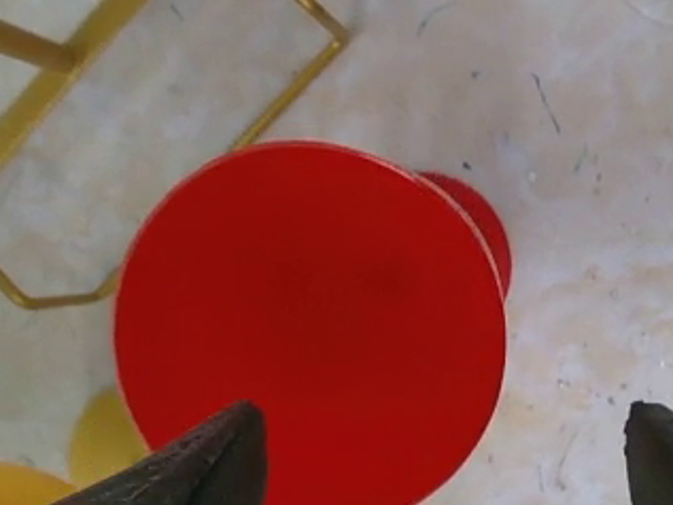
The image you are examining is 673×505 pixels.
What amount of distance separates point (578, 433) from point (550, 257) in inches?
2.83

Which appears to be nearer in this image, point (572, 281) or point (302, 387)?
point (302, 387)

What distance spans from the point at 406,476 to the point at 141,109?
0.23m

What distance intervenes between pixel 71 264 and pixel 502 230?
7.17 inches

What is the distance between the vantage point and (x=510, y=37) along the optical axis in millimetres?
318

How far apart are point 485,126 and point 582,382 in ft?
0.36

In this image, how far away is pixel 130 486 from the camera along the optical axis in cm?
10.6

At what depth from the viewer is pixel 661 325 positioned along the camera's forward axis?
0.31 metres

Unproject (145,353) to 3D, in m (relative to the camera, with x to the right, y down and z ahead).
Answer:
(-0.039, 0.021, 0.182)

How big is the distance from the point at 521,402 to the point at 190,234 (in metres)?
0.19

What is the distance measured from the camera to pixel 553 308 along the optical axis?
32.0 cm

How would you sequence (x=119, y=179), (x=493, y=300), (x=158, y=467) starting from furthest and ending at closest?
(x=119, y=179)
(x=493, y=300)
(x=158, y=467)

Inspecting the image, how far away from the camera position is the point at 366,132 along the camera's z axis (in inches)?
13.20

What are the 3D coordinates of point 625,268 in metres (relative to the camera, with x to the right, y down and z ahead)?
(0.112, 0.006, 0.312)

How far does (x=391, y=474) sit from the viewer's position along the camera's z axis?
0.563ft

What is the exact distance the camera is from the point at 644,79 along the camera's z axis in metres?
0.31

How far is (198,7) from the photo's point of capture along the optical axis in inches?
13.77

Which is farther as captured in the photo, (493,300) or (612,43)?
(612,43)

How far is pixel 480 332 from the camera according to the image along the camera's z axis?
0.17m

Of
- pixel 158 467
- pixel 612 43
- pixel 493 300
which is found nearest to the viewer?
pixel 158 467

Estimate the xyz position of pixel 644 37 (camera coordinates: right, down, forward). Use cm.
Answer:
(11.6, -8.2, 30.5)

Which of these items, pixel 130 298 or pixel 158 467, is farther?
pixel 130 298

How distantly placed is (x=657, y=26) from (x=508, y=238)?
9.8 cm
